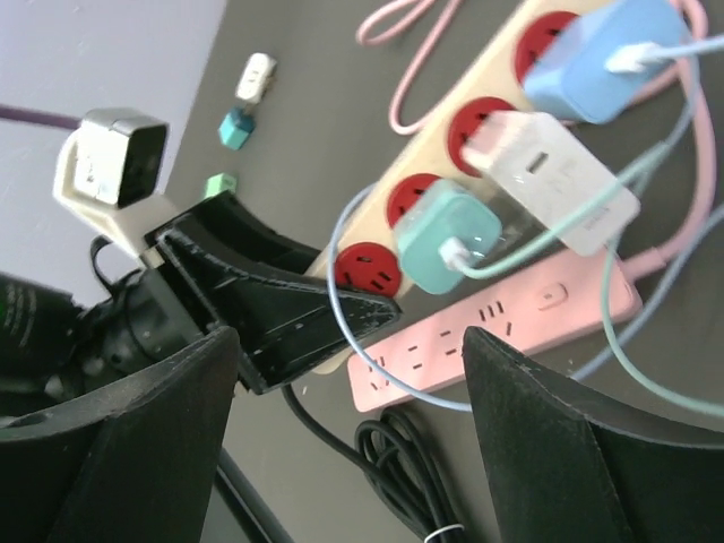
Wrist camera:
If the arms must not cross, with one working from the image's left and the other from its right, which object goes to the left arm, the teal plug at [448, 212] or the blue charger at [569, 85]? The teal plug
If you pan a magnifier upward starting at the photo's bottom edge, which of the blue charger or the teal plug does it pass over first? The teal plug
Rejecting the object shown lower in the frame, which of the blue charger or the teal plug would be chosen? The blue charger
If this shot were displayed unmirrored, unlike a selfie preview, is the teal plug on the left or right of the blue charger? Left
